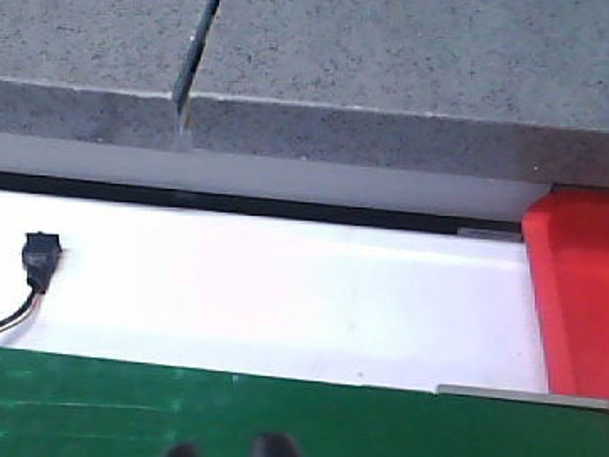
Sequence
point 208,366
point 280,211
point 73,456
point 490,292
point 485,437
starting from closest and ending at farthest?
1. point 73,456
2. point 485,437
3. point 208,366
4. point 490,292
5. point 280,211

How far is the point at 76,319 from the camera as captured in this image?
0.47 meters

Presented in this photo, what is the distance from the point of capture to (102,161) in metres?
0.53

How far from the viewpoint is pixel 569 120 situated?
474mm

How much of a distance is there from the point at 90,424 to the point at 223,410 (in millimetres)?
57

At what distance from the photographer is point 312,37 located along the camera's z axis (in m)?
0.52

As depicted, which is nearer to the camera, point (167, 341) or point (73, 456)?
point (73, 456)

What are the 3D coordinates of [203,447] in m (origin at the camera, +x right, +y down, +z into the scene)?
(-0.042, 0.091, 0.338)

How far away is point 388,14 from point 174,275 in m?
0.21

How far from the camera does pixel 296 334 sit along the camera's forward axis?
0.47m

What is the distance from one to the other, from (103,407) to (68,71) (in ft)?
0.73

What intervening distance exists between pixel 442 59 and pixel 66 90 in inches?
8.74

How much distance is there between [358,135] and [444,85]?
58mm

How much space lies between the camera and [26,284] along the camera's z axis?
1.598 feet

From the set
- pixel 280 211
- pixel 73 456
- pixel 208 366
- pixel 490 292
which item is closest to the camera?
pixel 73 456

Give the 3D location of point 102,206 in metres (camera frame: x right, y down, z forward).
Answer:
(-0.134, -0.015, 0.541)

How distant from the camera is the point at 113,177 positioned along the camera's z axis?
544mm

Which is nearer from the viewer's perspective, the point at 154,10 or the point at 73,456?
the point at 73,456

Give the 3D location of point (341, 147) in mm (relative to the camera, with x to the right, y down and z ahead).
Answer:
(21, -47, 490)

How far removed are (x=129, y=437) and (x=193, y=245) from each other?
0.20 m

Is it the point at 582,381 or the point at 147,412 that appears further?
the point at 582,381

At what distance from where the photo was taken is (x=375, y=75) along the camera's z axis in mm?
497

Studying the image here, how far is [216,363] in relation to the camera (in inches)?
17.95
